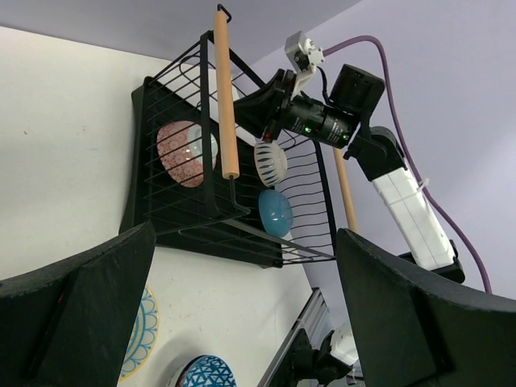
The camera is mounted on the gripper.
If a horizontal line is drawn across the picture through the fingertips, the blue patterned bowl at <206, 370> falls below it.
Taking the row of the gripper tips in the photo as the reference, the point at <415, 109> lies above it.
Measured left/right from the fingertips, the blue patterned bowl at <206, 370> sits 71 mm left.
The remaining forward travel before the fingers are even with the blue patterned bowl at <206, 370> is 16 mm.
